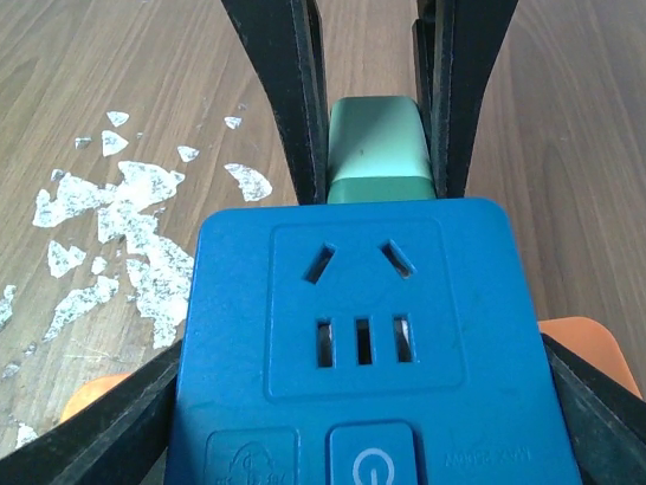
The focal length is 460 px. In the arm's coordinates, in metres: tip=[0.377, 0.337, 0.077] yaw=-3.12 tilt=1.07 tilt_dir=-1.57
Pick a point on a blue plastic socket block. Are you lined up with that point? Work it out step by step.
Blue plastic socket block: at (361, 349)
Spot straight below the gripper: (367, 362)
Error right in the picture: about -0.001 m
Error up in the picture: about -0.004 m
Picture right, in the arm's axes = (cos(yaw), sin(yaw)) = (cos(-3.12), sin(-3.12)) = (-1.000, -0.022)
Picture up, in the arm's axes = (-sin(yaw), cos(yaw)) = (0.022, -1.000)
Move = error right * picture right + error up * picture up = -0.001 * (-1.000, -0.022) + (-0.004) * (0.022, -1.000) = (0.001, 0.004) m
Goal = tip + move = (0.377, 0.337) + (0.001, 0.004) = (0.378, 0.341) m
Length of the move = sqrt(0.001^2 + 0.004^2) = 0.004 m
Lined up (within 0.02 m)? 0.004 < 0.02, so yes
